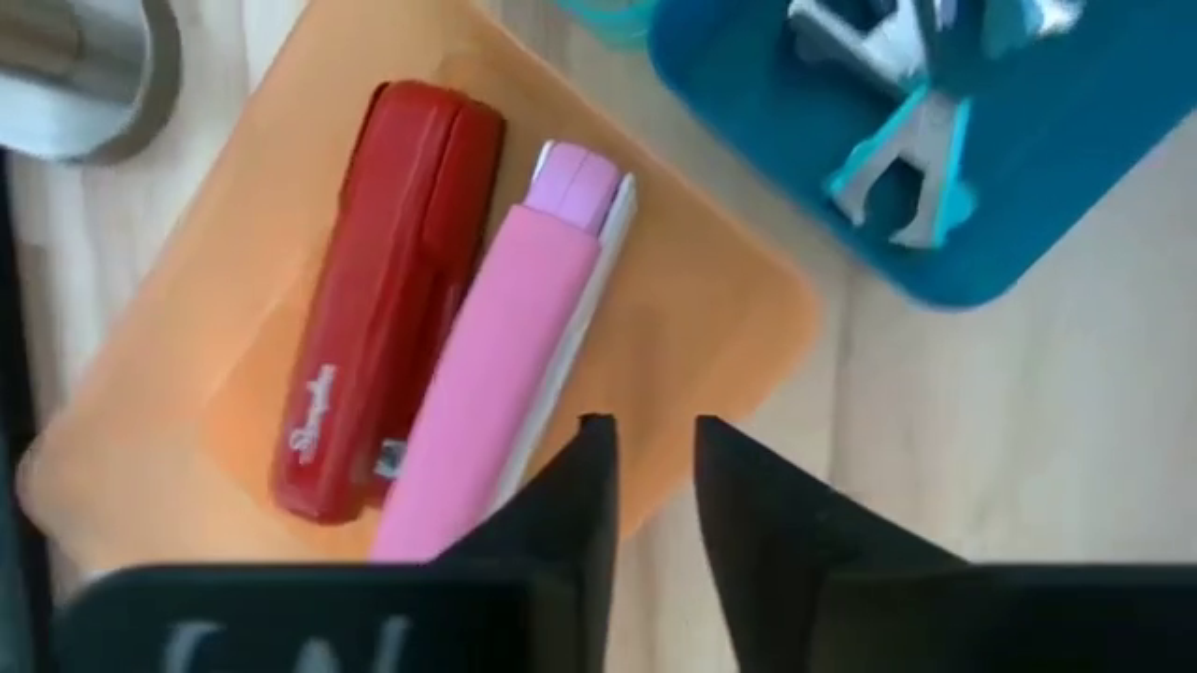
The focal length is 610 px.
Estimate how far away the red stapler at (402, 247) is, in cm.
21.6
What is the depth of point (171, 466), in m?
0.271
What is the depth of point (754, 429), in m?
0.246
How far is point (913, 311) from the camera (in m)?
0.229
